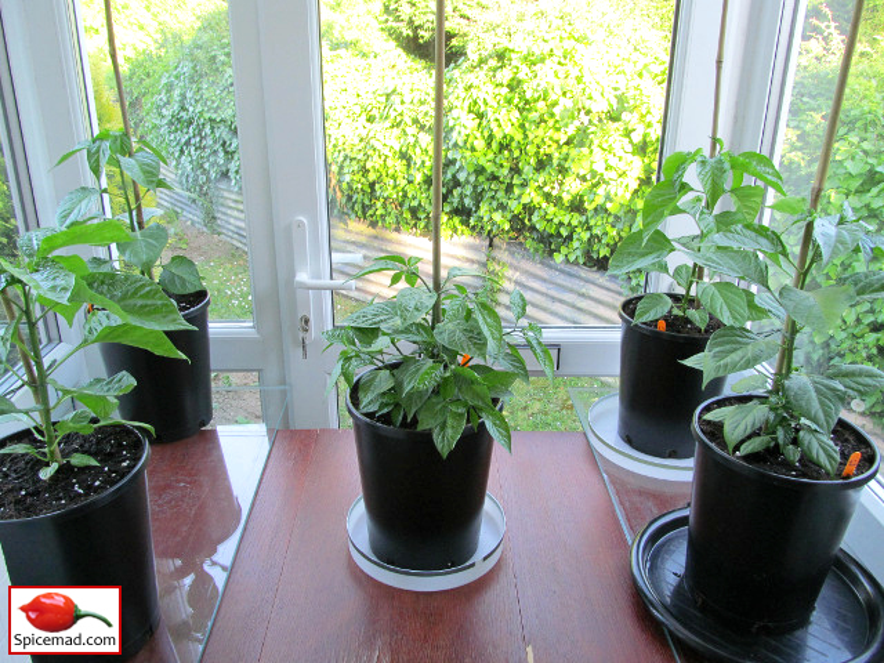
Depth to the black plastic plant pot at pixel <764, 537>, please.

112.4 centimetres

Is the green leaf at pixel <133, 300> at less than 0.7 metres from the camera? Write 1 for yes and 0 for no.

0

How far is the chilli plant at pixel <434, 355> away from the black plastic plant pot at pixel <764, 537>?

45.6 centimetres

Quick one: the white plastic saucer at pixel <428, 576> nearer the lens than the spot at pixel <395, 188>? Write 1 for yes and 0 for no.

1

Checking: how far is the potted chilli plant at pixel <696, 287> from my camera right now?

142.6 centimetres

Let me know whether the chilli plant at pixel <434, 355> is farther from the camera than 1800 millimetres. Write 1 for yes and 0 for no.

0

